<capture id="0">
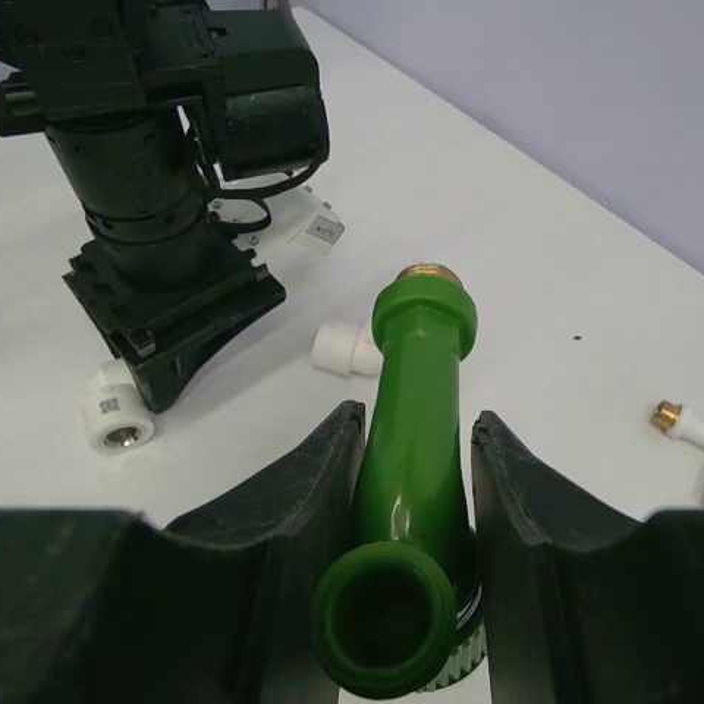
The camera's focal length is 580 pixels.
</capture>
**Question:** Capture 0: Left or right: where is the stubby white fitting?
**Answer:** left

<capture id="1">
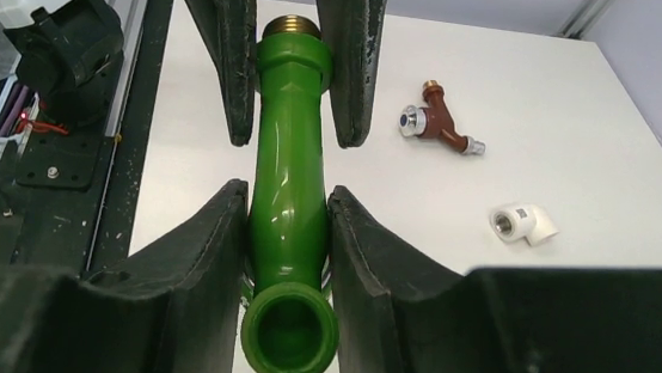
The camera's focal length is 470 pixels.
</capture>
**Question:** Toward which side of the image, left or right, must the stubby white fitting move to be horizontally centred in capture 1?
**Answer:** left

